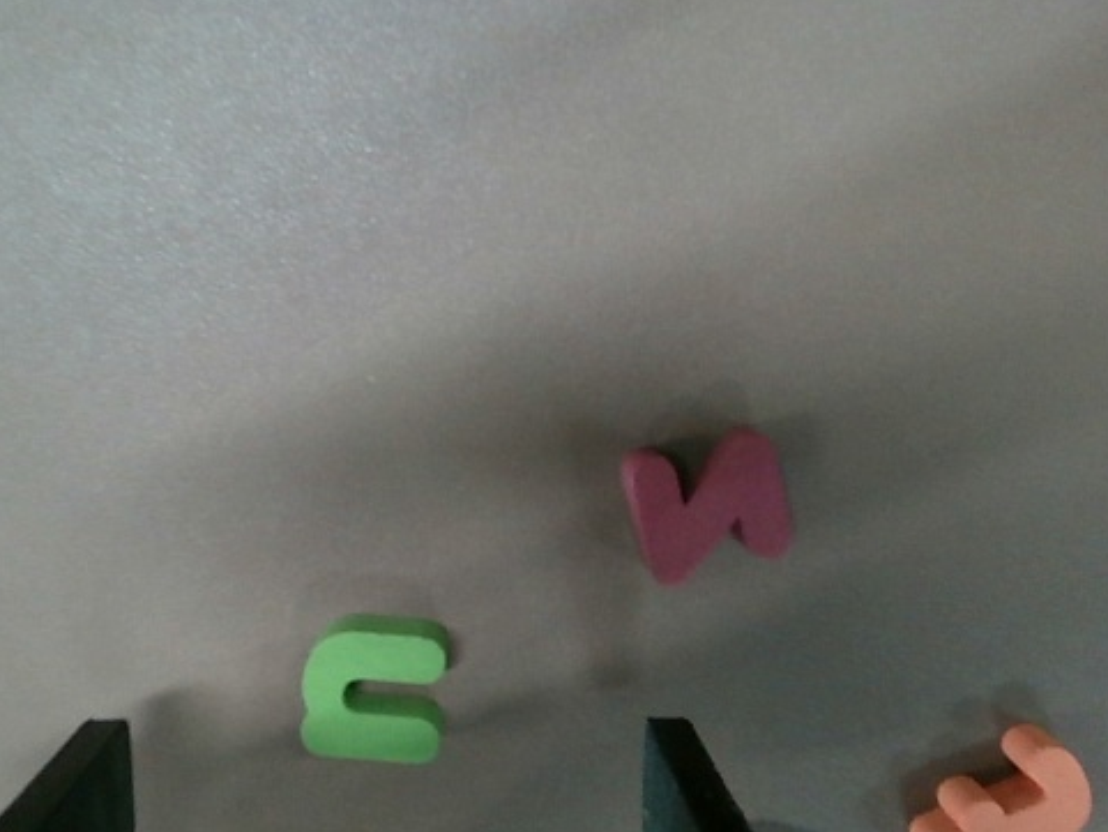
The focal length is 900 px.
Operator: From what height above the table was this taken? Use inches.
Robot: 6.0
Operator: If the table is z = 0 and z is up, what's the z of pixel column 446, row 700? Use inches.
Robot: 0.0
